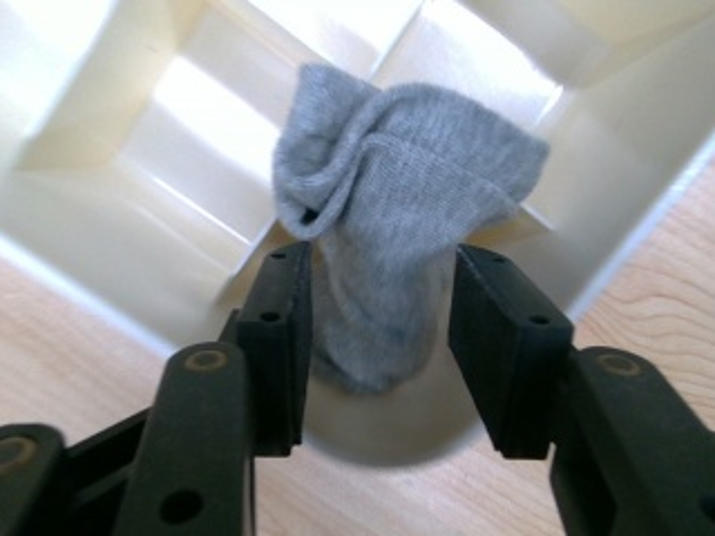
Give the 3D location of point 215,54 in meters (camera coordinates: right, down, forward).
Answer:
(-0.046, -0.069, 0.155)

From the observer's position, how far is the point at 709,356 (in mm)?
183

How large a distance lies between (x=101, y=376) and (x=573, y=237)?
6.49 inches

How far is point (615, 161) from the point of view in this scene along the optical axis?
0.116m

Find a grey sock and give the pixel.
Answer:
[396, 211]

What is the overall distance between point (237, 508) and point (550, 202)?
0.106m

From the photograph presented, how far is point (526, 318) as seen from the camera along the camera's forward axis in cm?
7.5

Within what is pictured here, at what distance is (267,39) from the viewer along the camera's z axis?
154 mm

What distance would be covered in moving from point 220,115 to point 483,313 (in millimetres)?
116

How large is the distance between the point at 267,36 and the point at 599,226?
11.5cm

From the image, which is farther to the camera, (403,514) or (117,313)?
(403,514)

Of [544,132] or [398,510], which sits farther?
[398,510]

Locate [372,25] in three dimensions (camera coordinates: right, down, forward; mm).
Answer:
(5, -78, 155)

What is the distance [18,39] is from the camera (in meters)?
0.152

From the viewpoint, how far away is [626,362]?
6.9 cm

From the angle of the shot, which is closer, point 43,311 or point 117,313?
point 117,313

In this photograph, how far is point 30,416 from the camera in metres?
0.179

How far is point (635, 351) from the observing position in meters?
0.181
